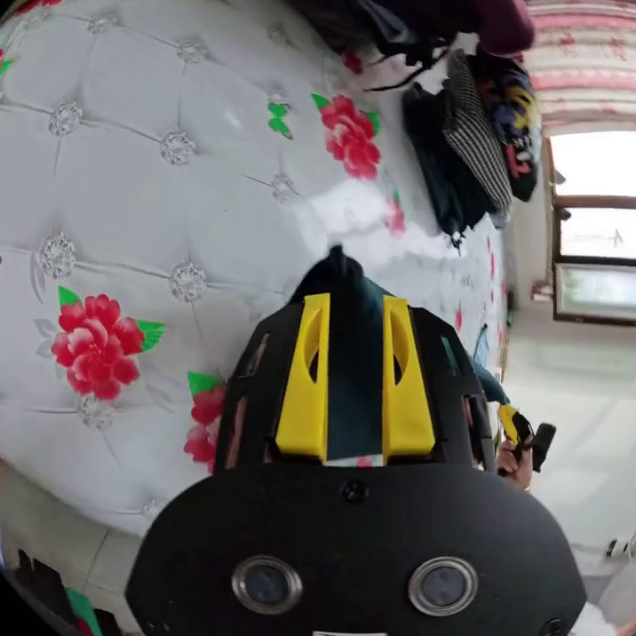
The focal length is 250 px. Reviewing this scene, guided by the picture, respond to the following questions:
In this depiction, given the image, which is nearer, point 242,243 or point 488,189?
point 242,243

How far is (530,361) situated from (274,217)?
2913 millimetres

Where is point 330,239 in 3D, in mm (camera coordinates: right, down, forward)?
(18, -125, 385)

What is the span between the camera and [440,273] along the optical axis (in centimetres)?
71.2

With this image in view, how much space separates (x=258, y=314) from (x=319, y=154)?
0.269 metres

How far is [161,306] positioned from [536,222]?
2678 millimetres

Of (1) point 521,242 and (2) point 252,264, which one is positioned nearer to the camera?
(2) point 252,264

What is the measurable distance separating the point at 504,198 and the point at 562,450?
2331mm

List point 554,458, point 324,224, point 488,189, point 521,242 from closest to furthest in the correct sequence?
1. point 324,224
2. point 488,189
3. point 554,458
4. point 521,242

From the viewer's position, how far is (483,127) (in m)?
0.416

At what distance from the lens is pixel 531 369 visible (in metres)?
1.945

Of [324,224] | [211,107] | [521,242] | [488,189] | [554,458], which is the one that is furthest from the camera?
[521,242]

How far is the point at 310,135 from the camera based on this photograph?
0.330 m

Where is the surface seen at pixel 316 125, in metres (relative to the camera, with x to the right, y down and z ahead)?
(-0.015, -0.312, 0.334)

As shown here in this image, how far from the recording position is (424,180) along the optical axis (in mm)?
599

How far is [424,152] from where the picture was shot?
1.797ft

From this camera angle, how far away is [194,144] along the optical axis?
0.745 ft

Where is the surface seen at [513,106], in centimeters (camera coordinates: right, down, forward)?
(43.6, -49.7, 31.9)

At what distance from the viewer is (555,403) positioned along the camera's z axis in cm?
158.5

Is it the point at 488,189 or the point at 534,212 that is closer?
the point at 488,189

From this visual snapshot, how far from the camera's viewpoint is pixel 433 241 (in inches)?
25.88

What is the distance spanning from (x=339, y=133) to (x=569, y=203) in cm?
272.5

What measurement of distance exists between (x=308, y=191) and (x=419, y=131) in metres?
0.452
